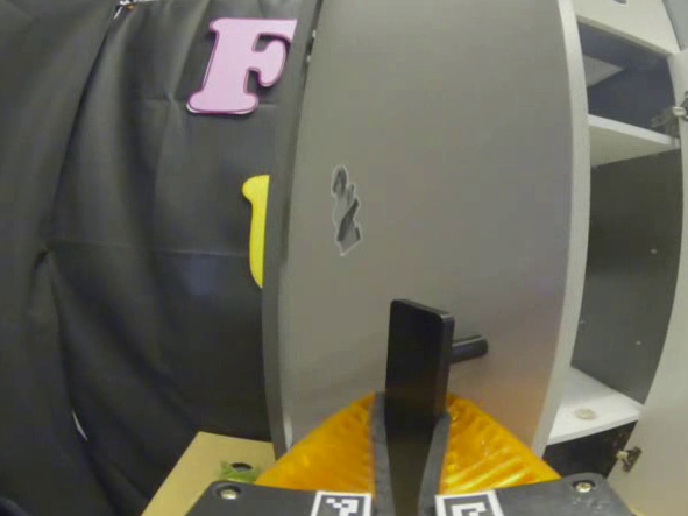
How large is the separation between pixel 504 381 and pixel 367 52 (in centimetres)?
23.4

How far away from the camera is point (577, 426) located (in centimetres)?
41.1

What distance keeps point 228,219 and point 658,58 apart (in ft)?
2.98

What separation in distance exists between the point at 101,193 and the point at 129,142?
0.530 ft

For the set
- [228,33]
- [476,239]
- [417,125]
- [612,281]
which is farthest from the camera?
[228,33]

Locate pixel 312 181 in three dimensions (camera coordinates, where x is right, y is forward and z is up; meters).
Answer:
(-0.025, 0.278, 0.066)

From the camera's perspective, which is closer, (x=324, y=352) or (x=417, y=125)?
(x=417, y=125)

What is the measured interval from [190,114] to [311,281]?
2.478ft

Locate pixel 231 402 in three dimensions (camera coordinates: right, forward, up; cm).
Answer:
(-31.0, 89.8, -43.9)

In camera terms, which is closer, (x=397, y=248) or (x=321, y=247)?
(x=397, y=248)

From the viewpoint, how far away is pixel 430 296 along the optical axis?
0.532ft

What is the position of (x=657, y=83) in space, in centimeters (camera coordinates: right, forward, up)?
(44.8, 33.7, 27.8)

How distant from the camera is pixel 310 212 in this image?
27.9 centimetres

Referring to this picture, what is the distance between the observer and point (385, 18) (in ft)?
0.64

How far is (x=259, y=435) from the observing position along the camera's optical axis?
3.026ft

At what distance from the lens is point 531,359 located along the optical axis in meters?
0.12

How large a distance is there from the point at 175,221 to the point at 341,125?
711 mm

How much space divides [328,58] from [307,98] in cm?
4.4

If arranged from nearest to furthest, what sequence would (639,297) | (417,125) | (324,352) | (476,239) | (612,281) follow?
1. (476,239)
2. (417,125)
3. (324,352)
4. (639,297)
5. (612,281)

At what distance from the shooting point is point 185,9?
77.1cm

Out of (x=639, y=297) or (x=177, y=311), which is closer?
(x=639, y=297)

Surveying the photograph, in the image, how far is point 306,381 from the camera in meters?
0.29

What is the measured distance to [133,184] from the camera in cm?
80.1
